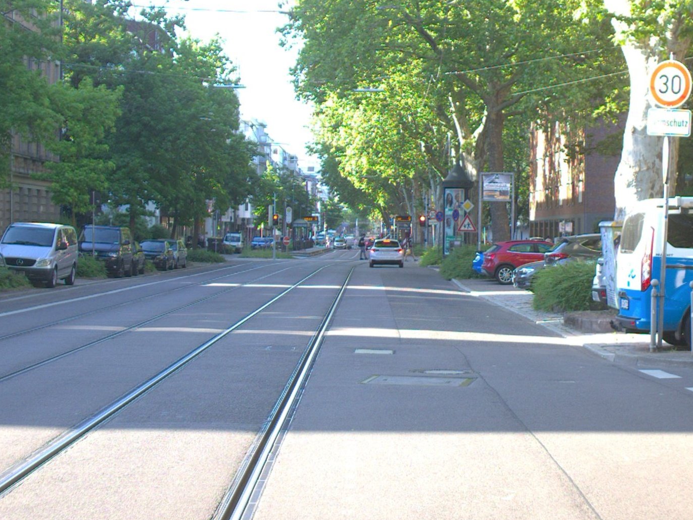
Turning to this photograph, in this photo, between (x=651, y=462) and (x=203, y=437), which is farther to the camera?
(x=203, y=437)

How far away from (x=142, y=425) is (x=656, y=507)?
533 centimetres

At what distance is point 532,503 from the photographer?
378 inches

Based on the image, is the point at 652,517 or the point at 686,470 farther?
the point at 686,470

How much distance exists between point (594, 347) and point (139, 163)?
174ft

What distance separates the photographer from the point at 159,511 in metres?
9.53

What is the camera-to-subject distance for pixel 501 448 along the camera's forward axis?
1228 cm

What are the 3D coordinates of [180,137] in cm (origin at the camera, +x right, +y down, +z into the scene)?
(-740, -539, 7729)

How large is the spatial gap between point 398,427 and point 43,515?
476 cm

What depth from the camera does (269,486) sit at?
10.6 meters

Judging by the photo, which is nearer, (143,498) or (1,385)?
(143,498)

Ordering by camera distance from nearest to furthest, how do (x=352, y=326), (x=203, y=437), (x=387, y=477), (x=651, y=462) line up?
(x=387, y=477), (x=651, y=462), (x=203, y=437), (x=352, y=326)

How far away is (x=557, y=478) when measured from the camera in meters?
10.7

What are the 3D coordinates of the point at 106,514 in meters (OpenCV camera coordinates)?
(-1.29, 1.36, 9.40)

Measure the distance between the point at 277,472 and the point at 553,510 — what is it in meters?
2.37

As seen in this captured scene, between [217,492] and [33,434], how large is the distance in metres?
3.23

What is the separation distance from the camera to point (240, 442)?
12694 millimetres

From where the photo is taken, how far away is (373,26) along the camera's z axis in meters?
62.9

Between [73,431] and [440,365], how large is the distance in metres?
8.02

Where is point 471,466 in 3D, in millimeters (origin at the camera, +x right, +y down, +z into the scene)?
(813, 1335, 11279)

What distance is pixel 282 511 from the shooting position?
9532mm

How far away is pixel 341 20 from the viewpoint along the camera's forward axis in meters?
70.4

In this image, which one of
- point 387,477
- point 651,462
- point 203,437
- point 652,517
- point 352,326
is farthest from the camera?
point 352,326
